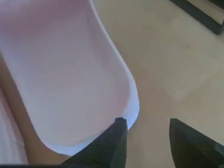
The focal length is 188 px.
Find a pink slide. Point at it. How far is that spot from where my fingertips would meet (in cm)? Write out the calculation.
Where the fingertips would meet: pixel (148, 131), depth ≈ 10.9 cm
Pink slide: pixel (57, 71), depth ≈ 16.2 cm
Ahead = object depth - fingertip depth = 16.2 - 10.9 = 5.3 cm
Right of the fingertips ≈ -7.3 cm
Down from the fingertips ≈ -4.3 cm
Straight-line distance = √(ahead² + right² + down²) = √(5.3² + (-7.3)² + (-4.3)²) = 10.0 cm
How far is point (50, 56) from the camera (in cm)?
16.9
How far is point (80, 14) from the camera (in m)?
0.183
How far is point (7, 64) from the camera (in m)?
0.169
